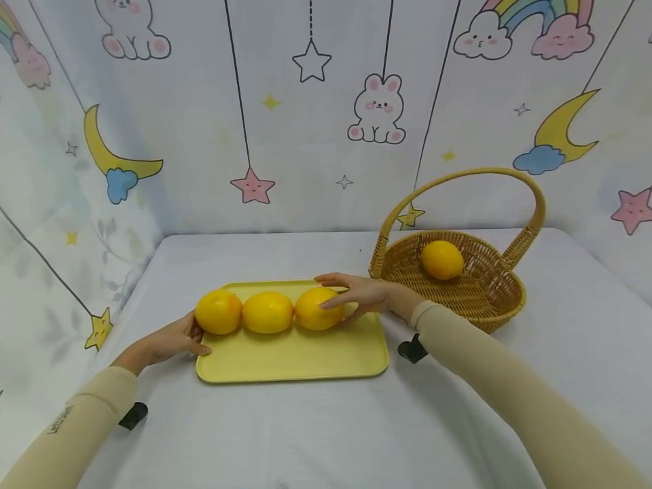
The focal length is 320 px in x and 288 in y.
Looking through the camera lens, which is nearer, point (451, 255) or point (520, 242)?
point (520, 242)

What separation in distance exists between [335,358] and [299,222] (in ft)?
1.342

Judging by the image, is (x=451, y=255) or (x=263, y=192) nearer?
(x=451, y=255)

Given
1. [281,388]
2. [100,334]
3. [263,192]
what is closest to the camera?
[281,388]

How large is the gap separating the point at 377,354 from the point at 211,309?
28.1 centimetres

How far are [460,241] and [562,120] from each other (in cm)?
33.4

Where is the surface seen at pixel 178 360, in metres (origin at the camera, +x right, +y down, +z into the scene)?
(-0.239, 0.210, 0.508)

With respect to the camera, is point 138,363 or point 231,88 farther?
point 231,88

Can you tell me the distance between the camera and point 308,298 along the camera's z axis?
538mm

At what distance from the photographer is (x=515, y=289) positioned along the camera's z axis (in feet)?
1.868

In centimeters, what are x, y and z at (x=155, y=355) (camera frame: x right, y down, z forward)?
(-23.9, 17.3, 43.9)

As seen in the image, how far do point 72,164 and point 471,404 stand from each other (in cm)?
72.8

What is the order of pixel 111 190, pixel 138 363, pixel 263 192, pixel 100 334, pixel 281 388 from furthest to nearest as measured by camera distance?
pixel 263 192, pixel 111 190, pixel 100 334, pixel 281 388, pixel 138 363

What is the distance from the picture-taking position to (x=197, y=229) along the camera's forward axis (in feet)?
2.587

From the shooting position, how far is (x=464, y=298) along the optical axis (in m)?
0.633

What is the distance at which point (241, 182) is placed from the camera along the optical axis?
0.716m

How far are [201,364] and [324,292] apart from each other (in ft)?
0.774

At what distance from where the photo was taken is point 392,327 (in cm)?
56.8

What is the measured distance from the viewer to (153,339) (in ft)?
1.452

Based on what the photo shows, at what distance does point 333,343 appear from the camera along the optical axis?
1.777ft

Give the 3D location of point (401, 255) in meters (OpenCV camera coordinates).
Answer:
(0.159, 0.027, 0.682)

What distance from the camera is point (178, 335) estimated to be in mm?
468

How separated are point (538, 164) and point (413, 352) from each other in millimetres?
585
